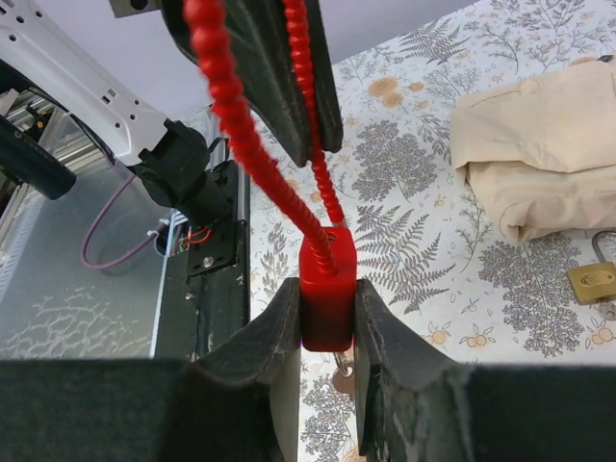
The folded beige cloth located at (613, 144) — depth?
Answer: About 0.350 m.
Which is nearer to us in this shot, the surface at (92, 164) or the surface at (0, 42)?
Answer: The surface at (0, 42).
Which of the surface at (485, 154) or the surface at (464, 90) is the shorter distance from the camera?
Answer: The surface at (485, 154).
Let me know the depth of the surface at (418, 219).
Answer: About 0.458 m.
The surface at (255, 196) and the folded beige cloth located at (613, 144): distance?
Answer: About 0.425 m.
Estimate the real-world distance between the surface at (0, 42) and the surface at (464, 90).
Answer: About 0.510 m.
Which is the more distant of the surface at (255, 196) and the surface at (577, 247)?
Answer: The surface at (255, 196).
How far off is the surface at (577, 247) from the surface at (418, 219)?
Answer: About 0.158 m.
